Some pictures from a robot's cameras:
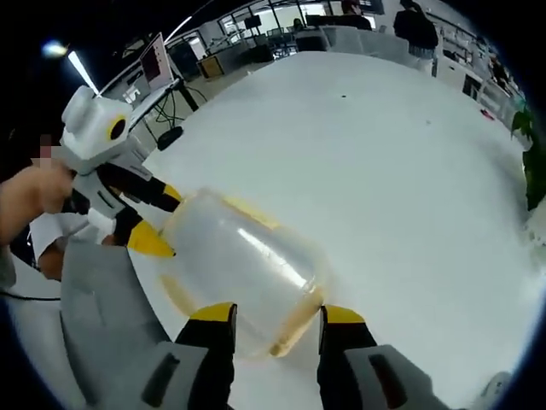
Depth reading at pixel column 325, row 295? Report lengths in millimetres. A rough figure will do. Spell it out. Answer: one hundred seventy-five millimetres
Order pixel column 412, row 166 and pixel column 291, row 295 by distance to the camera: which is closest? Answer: pixel column 291, row 295
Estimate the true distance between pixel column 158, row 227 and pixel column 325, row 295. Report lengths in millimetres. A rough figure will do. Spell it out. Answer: three hundred fifteen millimetres
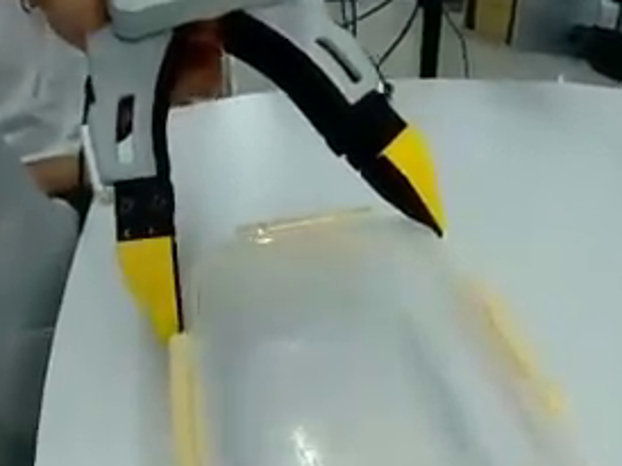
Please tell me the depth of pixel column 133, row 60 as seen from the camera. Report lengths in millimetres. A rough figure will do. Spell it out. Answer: one hundred seventy millimetres
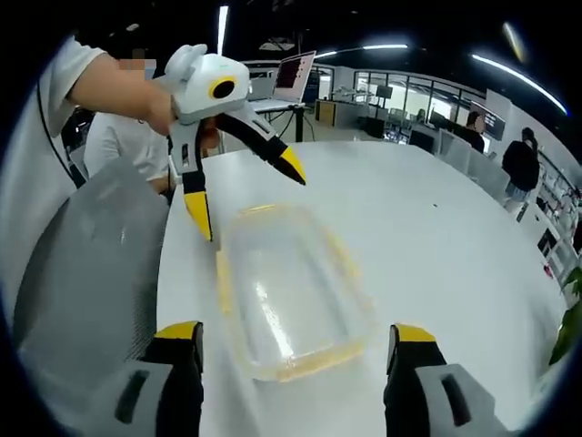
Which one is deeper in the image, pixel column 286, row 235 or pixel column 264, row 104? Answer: pixel column 264, row 104
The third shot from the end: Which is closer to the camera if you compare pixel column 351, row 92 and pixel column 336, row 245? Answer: pixel column 336, row 245
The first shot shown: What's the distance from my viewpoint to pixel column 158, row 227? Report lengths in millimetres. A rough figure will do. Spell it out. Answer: three hundred one millimetres
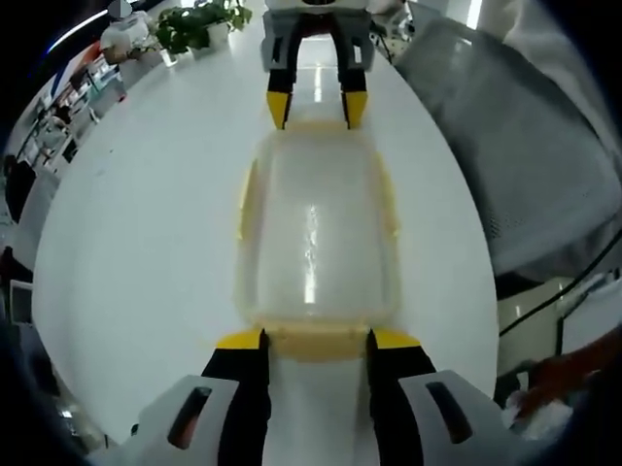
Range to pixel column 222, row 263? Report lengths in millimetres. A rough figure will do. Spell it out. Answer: one hundred forty-five millimetres
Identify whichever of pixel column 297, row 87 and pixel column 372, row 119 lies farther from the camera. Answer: pixel column 297, row 87
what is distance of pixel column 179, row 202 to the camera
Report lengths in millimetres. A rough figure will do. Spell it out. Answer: one hundred seventy-one millimetres
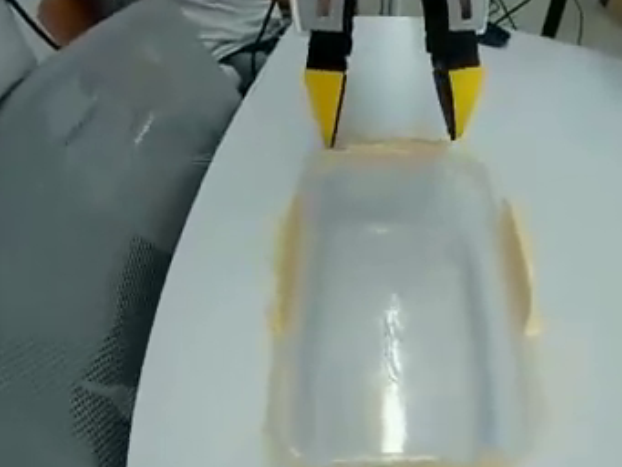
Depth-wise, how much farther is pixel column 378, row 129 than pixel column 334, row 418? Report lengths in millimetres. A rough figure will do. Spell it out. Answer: one hundred fifty-eight millimetres
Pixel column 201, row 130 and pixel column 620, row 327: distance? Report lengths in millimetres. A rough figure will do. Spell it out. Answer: four hundred five millimetres
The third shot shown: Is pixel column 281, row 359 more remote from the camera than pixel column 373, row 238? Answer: no
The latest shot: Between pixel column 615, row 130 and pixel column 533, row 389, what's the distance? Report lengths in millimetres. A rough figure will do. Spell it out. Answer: three hundred fifty-five millimetres
